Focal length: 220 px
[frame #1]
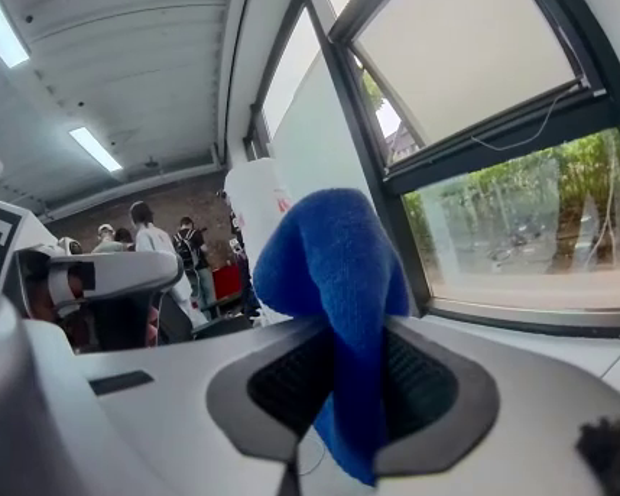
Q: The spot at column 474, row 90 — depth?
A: Approximately 0.54 m
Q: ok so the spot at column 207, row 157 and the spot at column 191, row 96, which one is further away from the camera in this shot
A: The spot at column 207, row 157
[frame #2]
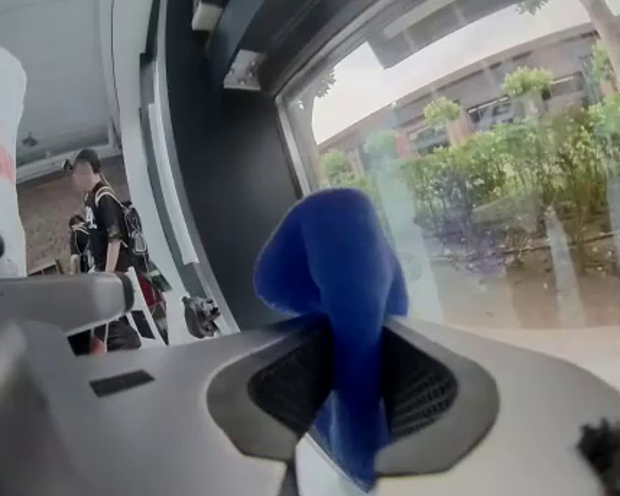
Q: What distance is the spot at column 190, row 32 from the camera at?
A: Approximately 0.16 m
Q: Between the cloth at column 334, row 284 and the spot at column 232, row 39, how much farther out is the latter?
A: Approximately 0.04 m
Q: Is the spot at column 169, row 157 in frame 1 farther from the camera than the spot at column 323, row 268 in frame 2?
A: Yes
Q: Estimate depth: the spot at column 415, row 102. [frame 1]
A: Approximately 0.79 m
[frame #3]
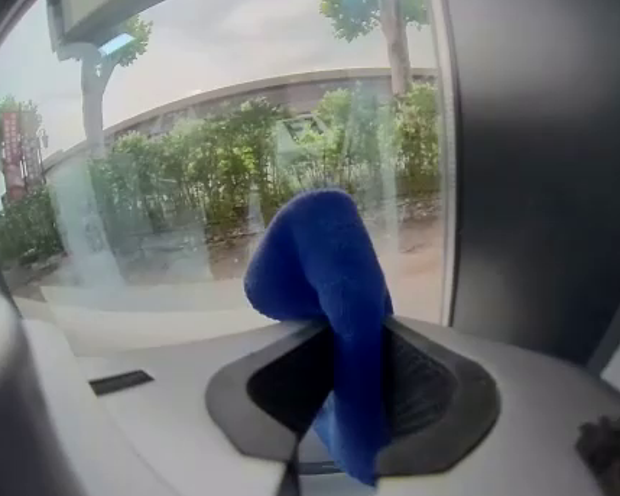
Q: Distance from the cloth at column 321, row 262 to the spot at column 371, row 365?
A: Approximately 0.05 m
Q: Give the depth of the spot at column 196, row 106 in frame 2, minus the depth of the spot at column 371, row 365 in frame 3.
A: 0.09 m
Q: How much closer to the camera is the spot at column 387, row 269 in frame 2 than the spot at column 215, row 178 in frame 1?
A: 3.77 m
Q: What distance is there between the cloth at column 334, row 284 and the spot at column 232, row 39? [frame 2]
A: Approximately 0.20 m
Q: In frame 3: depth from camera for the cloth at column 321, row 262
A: Approximately 0.10 m
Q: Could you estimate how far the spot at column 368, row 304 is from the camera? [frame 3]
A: Approximately 0.09 m
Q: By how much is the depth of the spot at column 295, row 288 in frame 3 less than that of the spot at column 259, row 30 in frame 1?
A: 1.15 m
